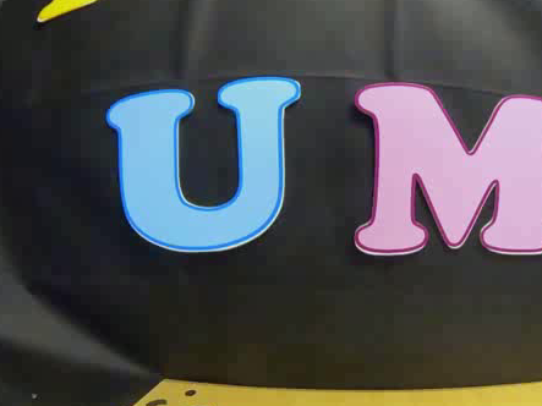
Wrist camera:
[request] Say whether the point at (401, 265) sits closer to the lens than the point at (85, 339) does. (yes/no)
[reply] yes
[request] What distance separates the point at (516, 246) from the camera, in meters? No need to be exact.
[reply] 0.55
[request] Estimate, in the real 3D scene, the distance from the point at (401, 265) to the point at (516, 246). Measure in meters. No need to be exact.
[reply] 0.20
